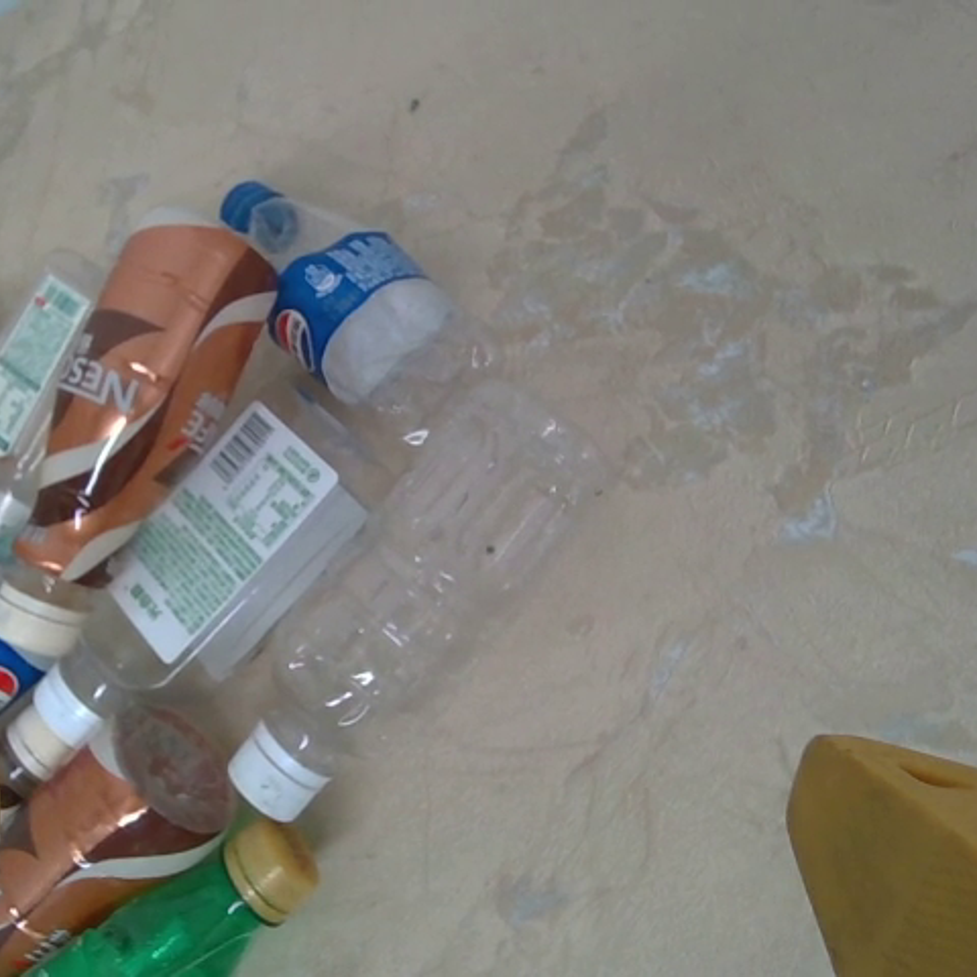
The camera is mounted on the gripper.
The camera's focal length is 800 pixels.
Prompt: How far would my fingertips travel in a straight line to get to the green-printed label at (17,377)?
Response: 11.3 inches

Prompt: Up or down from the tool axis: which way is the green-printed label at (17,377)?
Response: down

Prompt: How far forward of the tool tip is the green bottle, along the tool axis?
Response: 3.6 inches

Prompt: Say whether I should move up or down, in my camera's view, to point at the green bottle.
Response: down

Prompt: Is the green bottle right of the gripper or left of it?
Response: left

